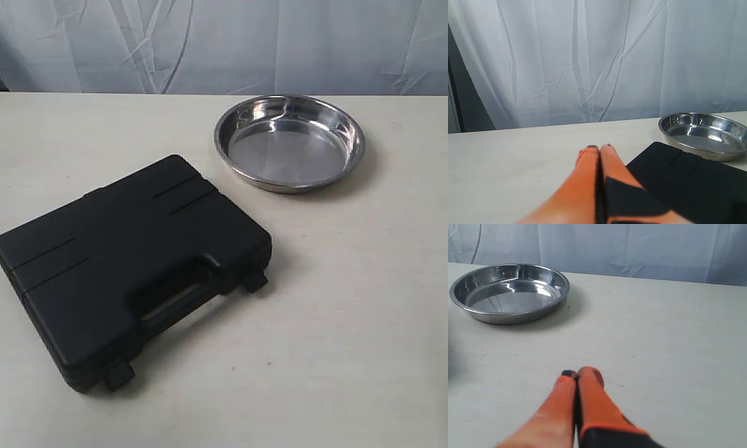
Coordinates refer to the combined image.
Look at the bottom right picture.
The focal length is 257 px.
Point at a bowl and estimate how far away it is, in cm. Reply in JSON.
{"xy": [510, 291], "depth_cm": 57.6}
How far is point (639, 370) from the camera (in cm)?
37.7
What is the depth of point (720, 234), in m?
0.628
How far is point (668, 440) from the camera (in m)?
0.288
